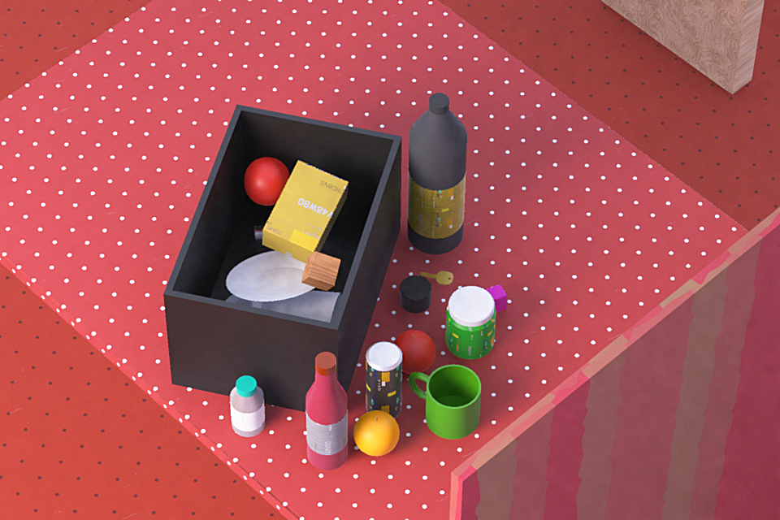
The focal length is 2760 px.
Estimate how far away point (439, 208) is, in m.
4.221
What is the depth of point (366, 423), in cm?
403.2
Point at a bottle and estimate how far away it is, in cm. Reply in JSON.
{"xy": [327, 416], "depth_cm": 394.6}
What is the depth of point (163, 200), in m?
4.374
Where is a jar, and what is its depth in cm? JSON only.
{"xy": [470, 322], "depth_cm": 410.8}
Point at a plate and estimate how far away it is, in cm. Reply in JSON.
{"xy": [267, 278], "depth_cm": 416.6}
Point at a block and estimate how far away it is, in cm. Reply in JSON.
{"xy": [498, 297], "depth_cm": 421.1}
